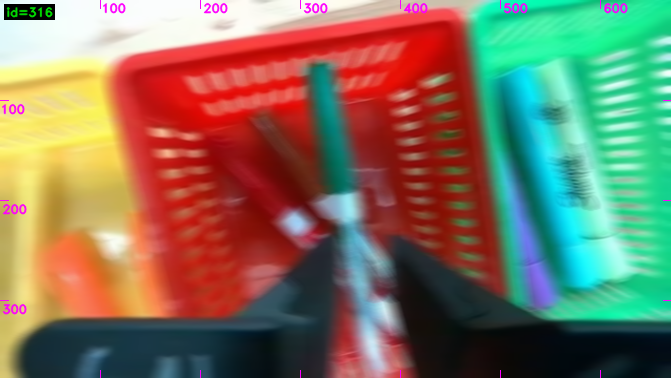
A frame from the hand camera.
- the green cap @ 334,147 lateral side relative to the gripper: Left
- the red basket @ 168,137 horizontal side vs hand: Left
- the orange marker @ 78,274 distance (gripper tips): 12.5 cm
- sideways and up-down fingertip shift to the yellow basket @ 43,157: Left: 13.2 cm, up: 2.1 cm
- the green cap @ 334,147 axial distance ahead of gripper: 1.6 cm
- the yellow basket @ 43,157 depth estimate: 13.9 cm
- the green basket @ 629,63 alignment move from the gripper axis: Right: 12.9 cm, up: 5.8 cm
